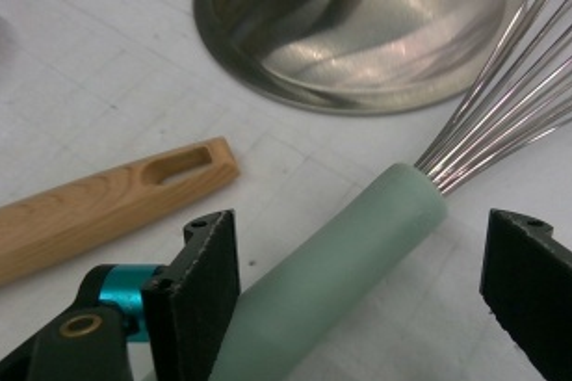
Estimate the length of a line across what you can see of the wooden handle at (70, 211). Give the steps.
True size ≈ 2.0 cm
Endpoints: (61, 187), (85, 249)
Size in pixels = sqrt((85 - 61)^2 + (249 - 187)^2) = 66 px
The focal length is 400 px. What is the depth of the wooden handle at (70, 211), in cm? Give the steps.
Depth = focal length * true size / size in pixels = 400 * 2.0 / 66 = 12.1 cm
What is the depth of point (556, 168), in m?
0.136
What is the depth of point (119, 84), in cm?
16.3
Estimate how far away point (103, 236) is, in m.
0.124
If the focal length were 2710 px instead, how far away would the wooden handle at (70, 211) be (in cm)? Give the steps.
Depth = focal length * true size / size in pixels = 2710 * 2.0 / 66 = 82.1 cm
